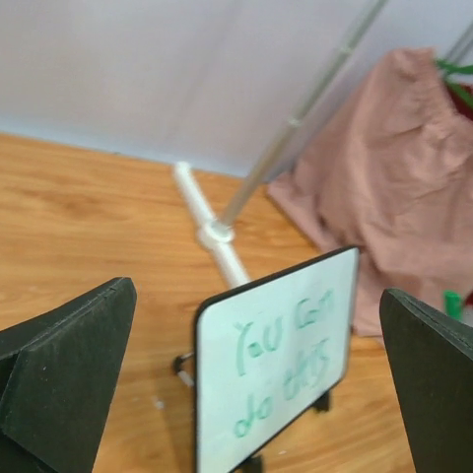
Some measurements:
the whiteboard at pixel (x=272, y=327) forward distance from tips along the tool axis = 0.139 meters
the whiteboard left or right of hand = right
